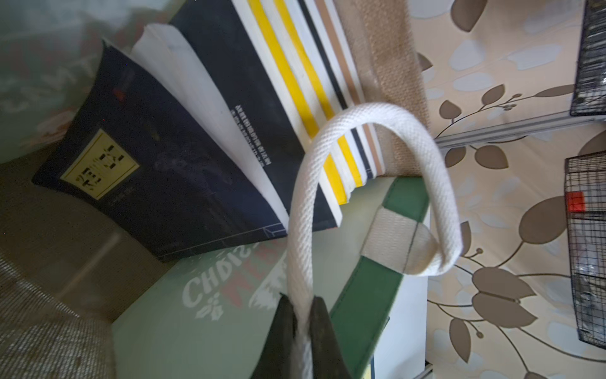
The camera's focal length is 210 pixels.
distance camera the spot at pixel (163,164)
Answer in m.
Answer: That's 0.144 m.
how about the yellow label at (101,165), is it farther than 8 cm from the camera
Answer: Yes.
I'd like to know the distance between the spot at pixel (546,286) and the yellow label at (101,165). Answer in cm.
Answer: roughly 91.8 cm
